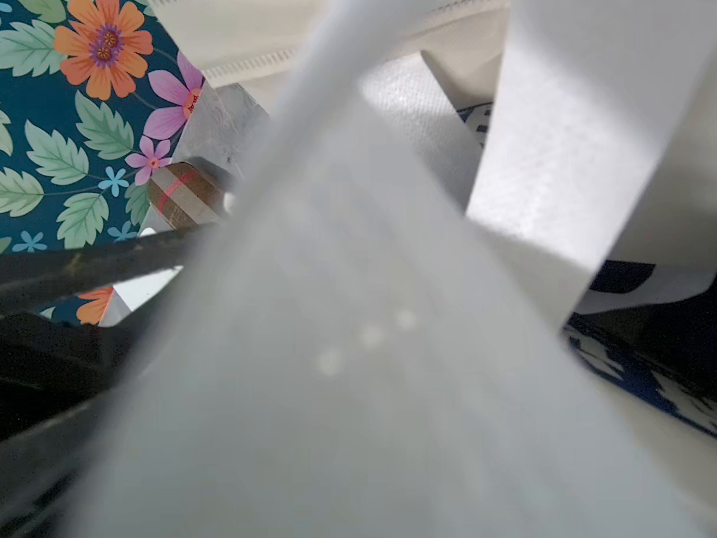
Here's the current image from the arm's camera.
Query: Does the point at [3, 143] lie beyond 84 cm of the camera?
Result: No.
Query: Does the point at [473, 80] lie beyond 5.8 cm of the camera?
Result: Yes.
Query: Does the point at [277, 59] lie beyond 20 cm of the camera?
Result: No.
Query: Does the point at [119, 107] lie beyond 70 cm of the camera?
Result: No.
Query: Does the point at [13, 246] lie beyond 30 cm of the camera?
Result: Yes.
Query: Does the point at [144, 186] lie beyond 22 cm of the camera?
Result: Yes.
